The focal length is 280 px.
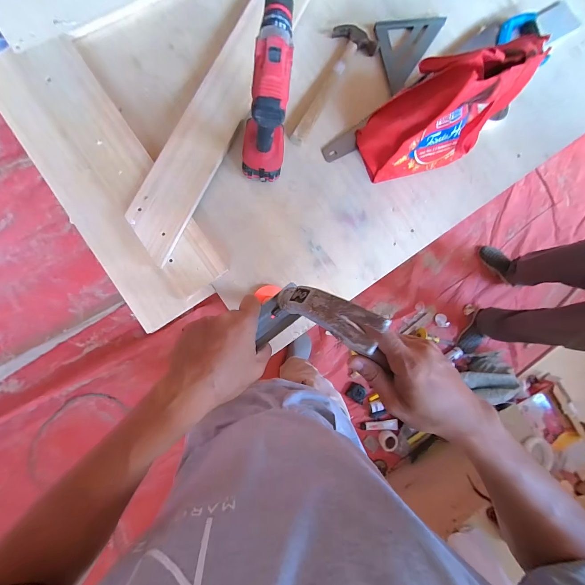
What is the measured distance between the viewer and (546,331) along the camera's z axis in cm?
110.0

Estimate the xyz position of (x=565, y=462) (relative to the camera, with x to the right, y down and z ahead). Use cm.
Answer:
(136.7, 85.4, 141.1)

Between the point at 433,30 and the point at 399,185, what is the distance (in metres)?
0.378

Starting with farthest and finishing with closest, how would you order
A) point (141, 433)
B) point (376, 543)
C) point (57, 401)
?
point (57, 401) → point (141, 433) → point (376, 543)

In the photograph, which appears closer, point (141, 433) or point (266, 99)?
point (141, 433)

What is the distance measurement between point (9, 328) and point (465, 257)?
2.172 m

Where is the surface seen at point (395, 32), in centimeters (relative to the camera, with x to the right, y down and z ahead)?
(23.7, -59.8, 64.8)

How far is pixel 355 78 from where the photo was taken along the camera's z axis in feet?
1.989

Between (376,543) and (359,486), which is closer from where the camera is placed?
(376,543)

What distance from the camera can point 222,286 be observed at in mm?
556

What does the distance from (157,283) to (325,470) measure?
1.410ft

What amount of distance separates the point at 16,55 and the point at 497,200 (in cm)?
193.3

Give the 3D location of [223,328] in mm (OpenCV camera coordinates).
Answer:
(-69, 36, 283)

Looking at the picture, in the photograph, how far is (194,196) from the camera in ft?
1.769

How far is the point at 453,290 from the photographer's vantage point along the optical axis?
1502 mm

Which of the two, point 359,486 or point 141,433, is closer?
point 141,433

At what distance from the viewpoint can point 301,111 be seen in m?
0.594

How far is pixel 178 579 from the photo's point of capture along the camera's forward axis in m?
0.179

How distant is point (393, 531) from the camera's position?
226 mm

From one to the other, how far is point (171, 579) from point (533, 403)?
181.1cm

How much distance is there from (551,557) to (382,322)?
0.276 meters

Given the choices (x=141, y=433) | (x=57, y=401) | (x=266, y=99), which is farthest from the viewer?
(x=57, y=401)

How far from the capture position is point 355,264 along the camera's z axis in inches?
23.43
